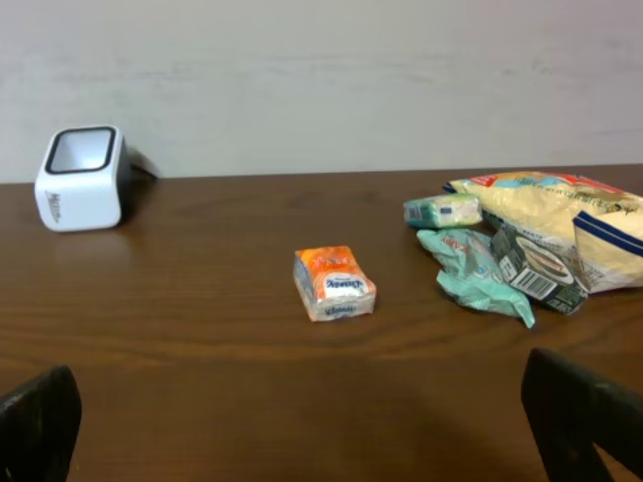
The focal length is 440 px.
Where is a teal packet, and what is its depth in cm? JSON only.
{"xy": [472, 281], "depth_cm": 36.4}
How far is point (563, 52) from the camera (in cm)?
55.1
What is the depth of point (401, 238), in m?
0.467
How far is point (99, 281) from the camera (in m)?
0.416
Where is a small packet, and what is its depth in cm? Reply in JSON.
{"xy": [331, 281], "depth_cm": 35.6}
